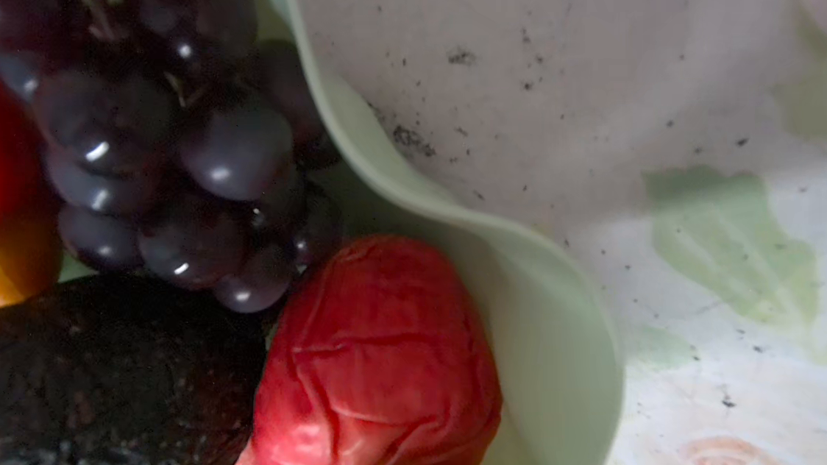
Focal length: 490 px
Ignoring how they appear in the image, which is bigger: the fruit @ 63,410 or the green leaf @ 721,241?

the fruit

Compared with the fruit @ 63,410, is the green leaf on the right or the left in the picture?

right

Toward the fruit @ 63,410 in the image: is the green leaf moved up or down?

down

